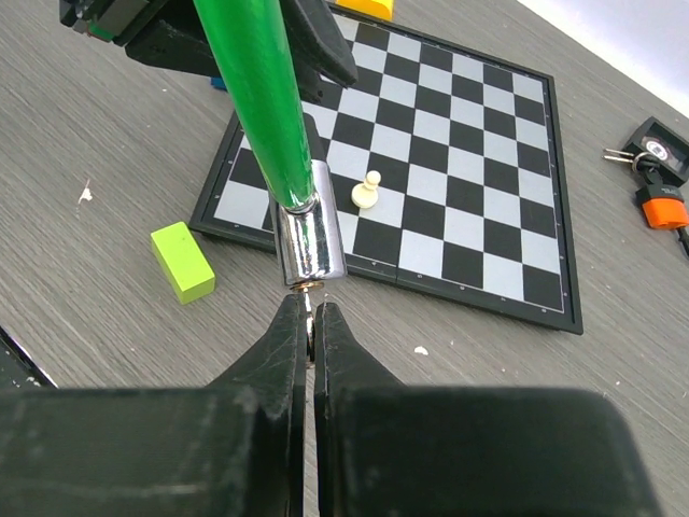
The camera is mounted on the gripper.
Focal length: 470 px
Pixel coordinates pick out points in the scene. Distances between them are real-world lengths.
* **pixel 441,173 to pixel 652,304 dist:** 23 cm
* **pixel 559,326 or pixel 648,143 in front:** pixel 559,326
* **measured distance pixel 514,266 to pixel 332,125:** 20 cm
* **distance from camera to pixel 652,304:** 44 cm
